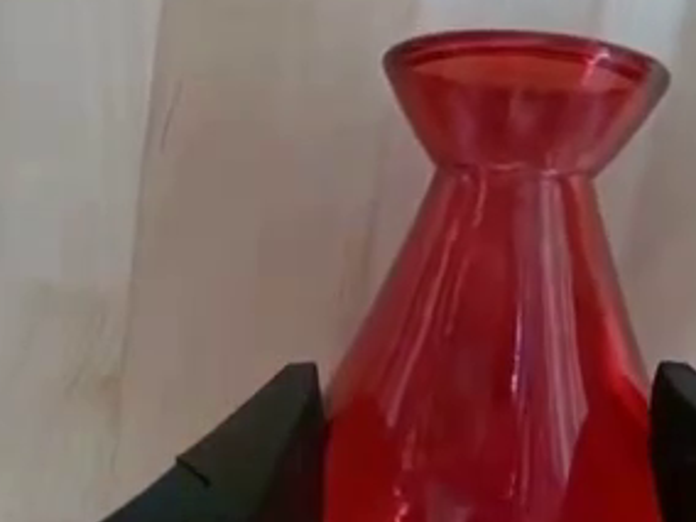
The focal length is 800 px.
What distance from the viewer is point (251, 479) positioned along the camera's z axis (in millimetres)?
74

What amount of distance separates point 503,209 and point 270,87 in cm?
5.4

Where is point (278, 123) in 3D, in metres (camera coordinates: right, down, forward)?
(-0.012, -0.024, 0.141)

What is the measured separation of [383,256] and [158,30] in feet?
0.18

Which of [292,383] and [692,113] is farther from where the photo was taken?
[692,113]

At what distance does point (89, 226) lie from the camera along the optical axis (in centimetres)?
15.3

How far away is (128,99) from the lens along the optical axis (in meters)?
0.15

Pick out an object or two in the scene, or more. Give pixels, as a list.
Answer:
- red glass vase (498, 216)

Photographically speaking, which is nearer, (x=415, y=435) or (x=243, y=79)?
(x=415, y=435)

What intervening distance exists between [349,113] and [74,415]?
0.268 ft

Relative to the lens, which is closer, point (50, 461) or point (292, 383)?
point (292, 383)

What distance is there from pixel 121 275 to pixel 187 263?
0.54 inches

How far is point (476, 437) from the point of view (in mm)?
99

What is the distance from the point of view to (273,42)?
138 millimetres

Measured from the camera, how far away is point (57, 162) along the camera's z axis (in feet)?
0.50

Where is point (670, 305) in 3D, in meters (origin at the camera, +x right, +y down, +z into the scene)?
(0.055, 0.007, 0.131)

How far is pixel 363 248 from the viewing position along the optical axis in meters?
0.14

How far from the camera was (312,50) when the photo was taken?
137 mm
